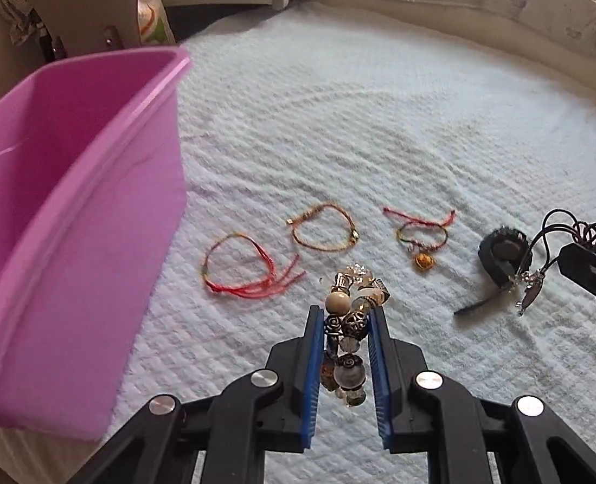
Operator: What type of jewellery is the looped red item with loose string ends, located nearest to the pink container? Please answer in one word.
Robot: Bracelet
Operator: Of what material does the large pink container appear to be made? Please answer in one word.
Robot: Plastic
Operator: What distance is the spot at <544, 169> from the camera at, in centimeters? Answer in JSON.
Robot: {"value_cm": 48.9}
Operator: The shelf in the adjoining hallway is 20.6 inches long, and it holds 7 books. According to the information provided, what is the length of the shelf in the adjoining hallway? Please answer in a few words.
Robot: 20.6 inches long
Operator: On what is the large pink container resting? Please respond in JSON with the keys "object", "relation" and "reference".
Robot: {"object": "pink container", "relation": "on", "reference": "white quilted cloth"}
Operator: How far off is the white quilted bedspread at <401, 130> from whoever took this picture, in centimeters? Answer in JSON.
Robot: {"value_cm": 50.1}
